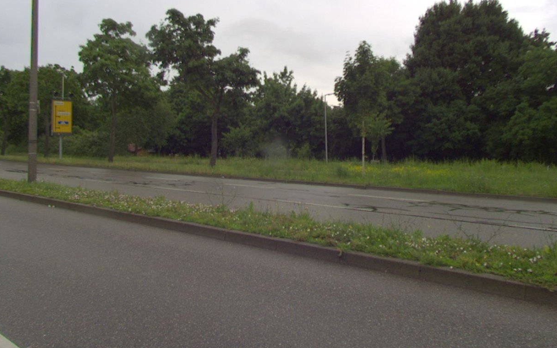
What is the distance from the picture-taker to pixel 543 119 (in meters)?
31.7

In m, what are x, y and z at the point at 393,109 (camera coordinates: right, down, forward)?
(9.61, -5.22, 38.19)

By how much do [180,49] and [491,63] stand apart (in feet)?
85.1

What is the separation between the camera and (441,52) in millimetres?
39497

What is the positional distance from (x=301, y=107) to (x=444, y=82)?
14.4 meters

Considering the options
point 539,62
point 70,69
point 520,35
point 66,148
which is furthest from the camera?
point 66,148

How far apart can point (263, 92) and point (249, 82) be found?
79.1ft

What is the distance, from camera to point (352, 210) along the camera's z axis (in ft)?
36.0

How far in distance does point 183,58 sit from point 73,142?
35642 millimetres

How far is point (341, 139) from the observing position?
5038 cm

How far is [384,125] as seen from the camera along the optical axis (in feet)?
103

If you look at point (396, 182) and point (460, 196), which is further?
point (396, 182)

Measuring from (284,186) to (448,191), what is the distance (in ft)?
20.6

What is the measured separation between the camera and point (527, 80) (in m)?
37.6

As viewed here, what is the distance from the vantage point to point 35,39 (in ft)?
43.1

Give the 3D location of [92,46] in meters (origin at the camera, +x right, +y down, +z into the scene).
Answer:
(-13.91, -9.28, 33.33)

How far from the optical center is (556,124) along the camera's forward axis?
32191mm

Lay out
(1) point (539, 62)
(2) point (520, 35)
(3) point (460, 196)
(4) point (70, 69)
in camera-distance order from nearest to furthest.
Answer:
(3) point (460, 196), (1) point (539, 62), (2) point (520, 35), (4) point (70, 69)

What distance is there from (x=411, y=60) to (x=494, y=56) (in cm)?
695

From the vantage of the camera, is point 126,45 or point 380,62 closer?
point 380,62

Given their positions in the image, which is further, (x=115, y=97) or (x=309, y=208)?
(x=115, y=97)

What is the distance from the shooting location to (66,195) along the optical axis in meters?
10.9

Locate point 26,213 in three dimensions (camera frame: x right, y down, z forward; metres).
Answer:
(-5.40, 0.82, 9.77)
